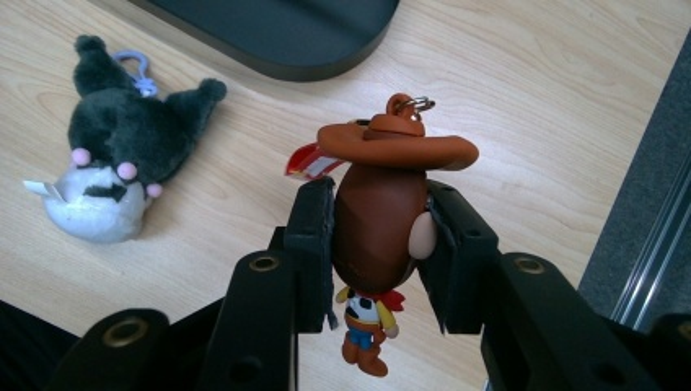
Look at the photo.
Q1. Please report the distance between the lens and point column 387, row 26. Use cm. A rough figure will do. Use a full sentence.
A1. The distance between the lens and point column 387, row 26 is 26 cm.

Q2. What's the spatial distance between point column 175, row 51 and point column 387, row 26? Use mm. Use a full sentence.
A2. A straight line from point column 175, row 51 to point column 387, row 26 would be 160 mm long.

